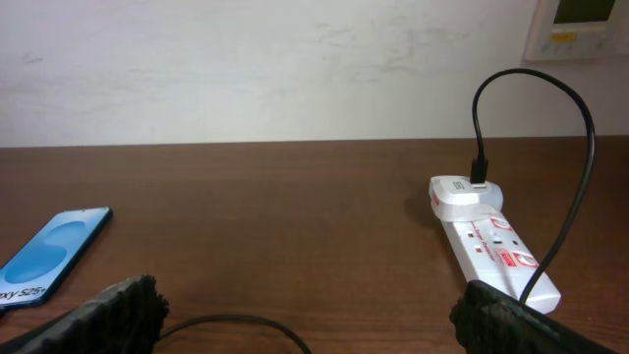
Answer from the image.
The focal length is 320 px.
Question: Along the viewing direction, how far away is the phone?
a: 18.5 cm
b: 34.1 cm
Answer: b

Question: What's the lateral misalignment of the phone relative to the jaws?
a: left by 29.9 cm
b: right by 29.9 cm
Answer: a

